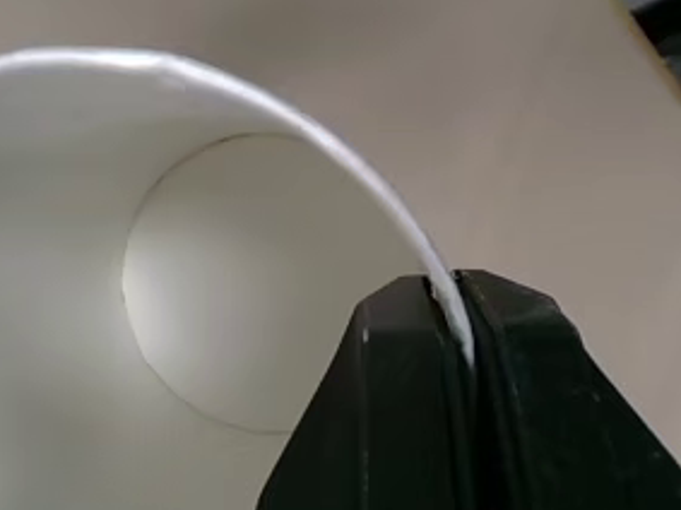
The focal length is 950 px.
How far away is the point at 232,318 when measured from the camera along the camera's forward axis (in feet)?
0.50

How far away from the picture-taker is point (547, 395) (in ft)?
0.23

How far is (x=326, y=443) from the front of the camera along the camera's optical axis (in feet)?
0.23

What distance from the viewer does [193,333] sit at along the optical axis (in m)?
0.15

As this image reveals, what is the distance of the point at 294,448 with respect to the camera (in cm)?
7.0

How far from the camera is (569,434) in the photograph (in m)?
0.07

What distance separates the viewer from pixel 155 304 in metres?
0.15

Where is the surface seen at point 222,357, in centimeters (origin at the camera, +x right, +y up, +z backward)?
(-1.9, -1.7, -15.6)

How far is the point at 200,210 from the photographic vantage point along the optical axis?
147mm

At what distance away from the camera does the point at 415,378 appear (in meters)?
0.07

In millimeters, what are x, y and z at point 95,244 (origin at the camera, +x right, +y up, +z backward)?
(-37, 2, -143)

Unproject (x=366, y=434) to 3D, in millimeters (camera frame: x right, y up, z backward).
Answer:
(2, -13, -67)
